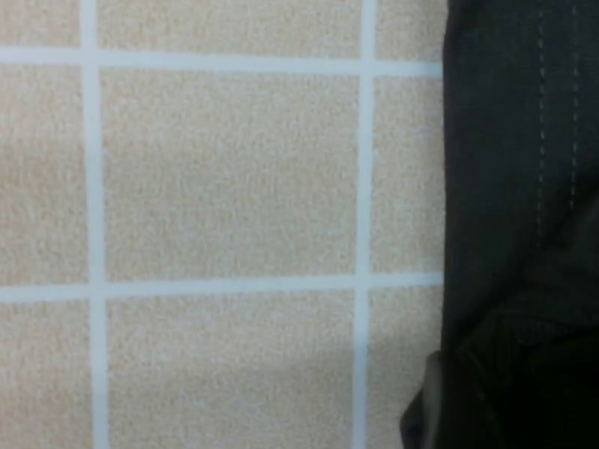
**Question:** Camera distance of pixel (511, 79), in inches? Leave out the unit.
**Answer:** 4.8

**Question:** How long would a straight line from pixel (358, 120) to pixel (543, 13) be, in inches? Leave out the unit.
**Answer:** 1.5

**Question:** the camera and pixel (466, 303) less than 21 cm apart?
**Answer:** Yep

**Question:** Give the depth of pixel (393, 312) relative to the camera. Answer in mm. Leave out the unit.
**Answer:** 124

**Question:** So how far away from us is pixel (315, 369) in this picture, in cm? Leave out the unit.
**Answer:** 12.3

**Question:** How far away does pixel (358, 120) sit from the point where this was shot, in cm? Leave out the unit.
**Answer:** 11.8

